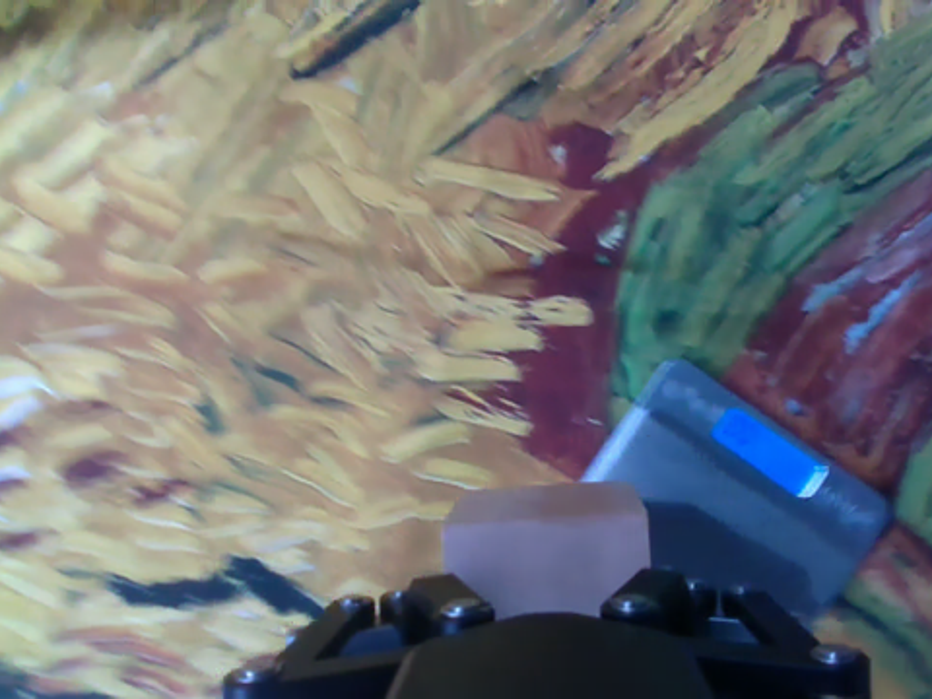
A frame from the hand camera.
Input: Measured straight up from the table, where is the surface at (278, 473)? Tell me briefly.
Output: Measured up from the table, the surface at (278, 473) is at 0.0 cm.
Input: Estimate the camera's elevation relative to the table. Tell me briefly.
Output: The camera is 35.6 cm above the table.
